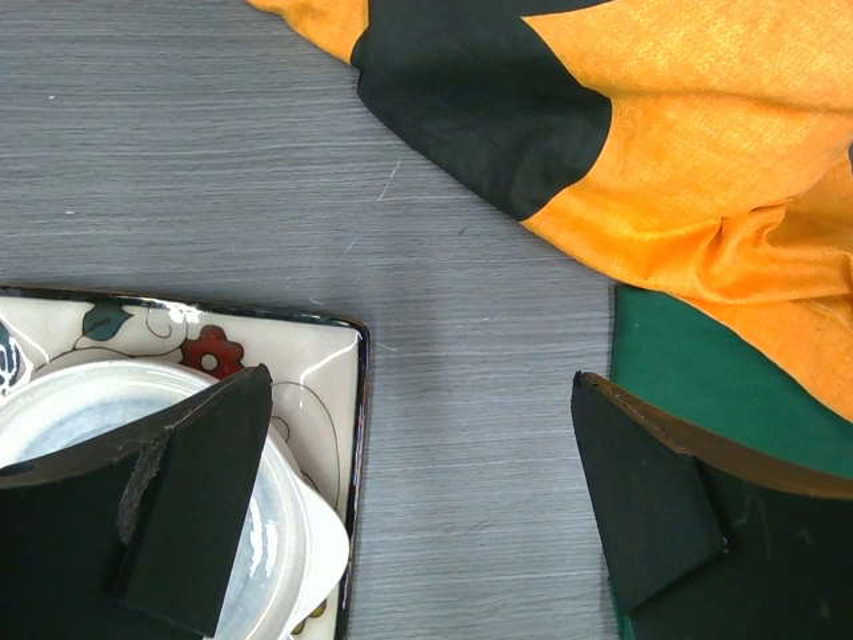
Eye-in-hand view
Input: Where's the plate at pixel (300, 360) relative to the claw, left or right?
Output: Left, that's it.
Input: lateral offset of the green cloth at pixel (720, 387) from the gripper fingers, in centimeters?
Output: It's 16.6cm to the right.
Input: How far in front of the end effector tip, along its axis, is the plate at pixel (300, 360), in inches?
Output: The plate at pixel (300, 360): 3.2in.
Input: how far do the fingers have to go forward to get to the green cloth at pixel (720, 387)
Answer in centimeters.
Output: Around 7.6cm forward.
